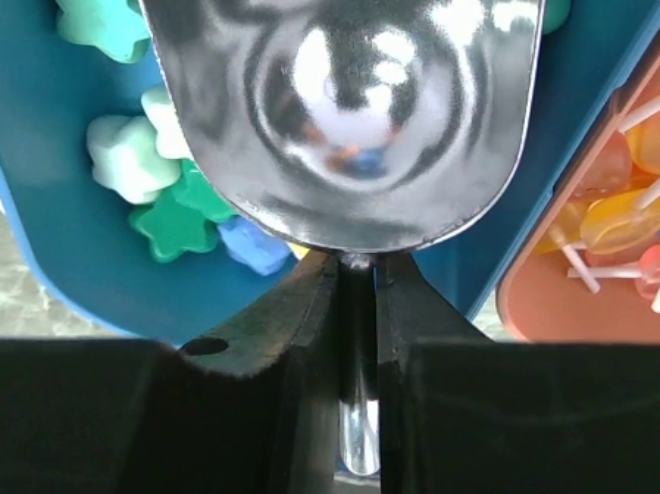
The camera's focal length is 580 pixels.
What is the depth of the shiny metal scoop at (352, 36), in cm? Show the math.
Actual size ≈ 5.6 cm
Edge pixels: (153, 36), (538, 36)
Size in the image = 538 − 153 = 385 px
Depth = focal length × actual size / size in the image = 580 × 5.6 / 385 = 8.4 cm
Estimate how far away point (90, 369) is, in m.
0.032
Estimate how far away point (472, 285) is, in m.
0.131
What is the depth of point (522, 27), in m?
0.081
